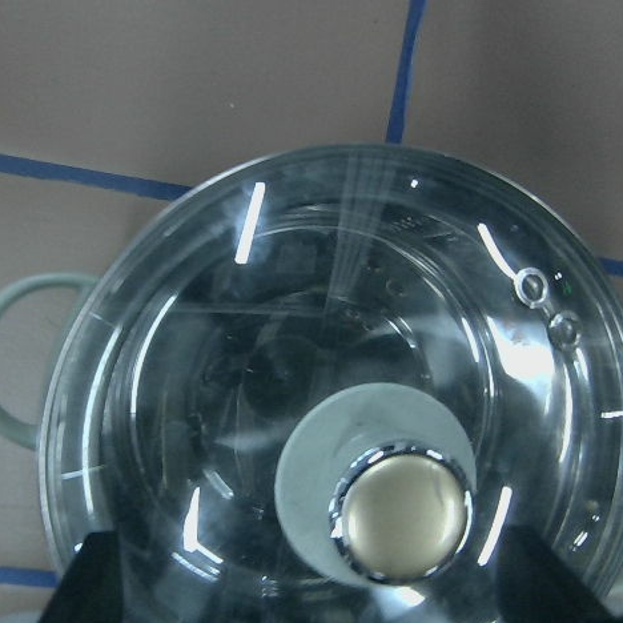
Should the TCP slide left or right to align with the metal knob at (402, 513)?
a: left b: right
b
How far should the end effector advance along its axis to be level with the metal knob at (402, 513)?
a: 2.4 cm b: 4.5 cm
a
